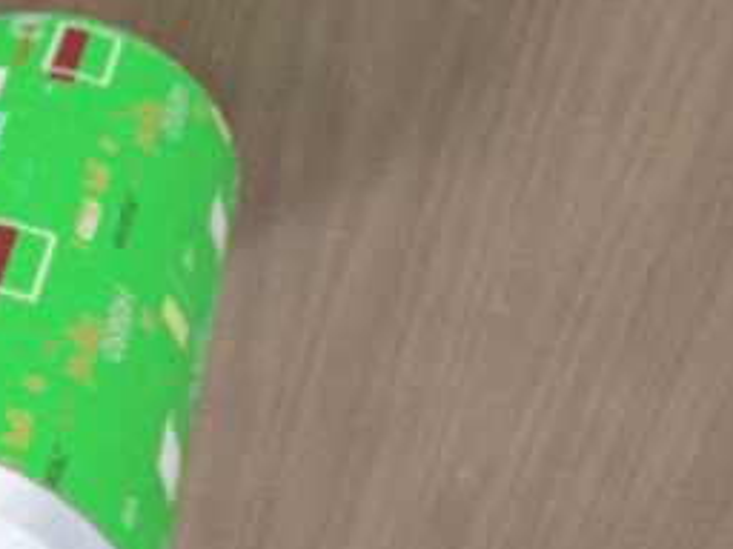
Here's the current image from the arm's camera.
### distance camera the spot at (247, 481)
Give it in inches.
16.4 in

### Please verify whether the lens is less than 9 in from the spot at (156, 81).
no

### the camera and the spot at (473, 101) more than 7 in apart?
yes

### How far off is the spot at (339, 1) from whoever took this picture? Give it in inches.
13.8 in

### Determine the distance from the spot at (247, 481) to the spot at (473, 101). Give it in inches.
4.0 in

### Let me check the distance from the spot at (156, 81) to the spot at (339, 1). Give it in inches.
1.4 in

